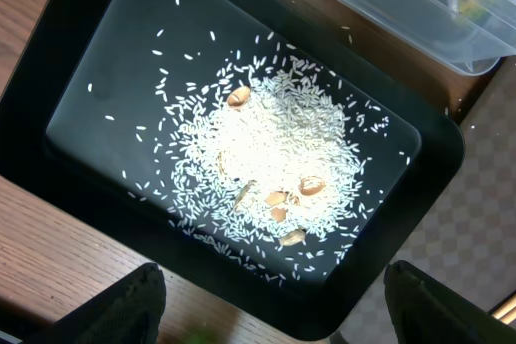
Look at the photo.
* **range to the black tray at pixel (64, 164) from gripper tips:** 8.7 in.
